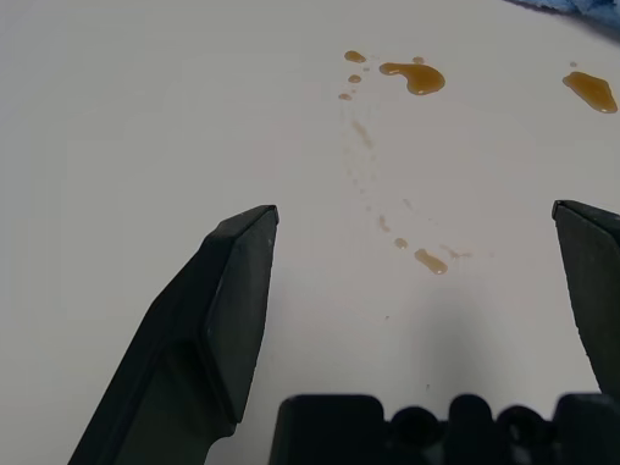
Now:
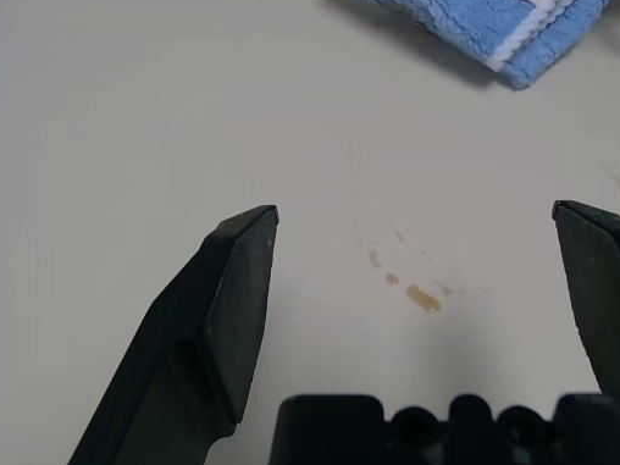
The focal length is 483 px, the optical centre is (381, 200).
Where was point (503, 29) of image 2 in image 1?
moved
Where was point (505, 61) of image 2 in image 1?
moved
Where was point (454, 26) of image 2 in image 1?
moved
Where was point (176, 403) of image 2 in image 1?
on the gripper
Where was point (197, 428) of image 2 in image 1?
on the gripper
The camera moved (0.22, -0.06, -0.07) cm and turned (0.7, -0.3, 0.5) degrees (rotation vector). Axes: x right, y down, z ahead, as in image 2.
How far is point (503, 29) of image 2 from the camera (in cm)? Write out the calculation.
In image 1: it moved, so can't triangulate
Depth by eye ≈ 27.7 cm
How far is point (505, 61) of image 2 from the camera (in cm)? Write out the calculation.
In image 1: it moved, so can't triangulate
Depth by eye ≈ 27.9 cm
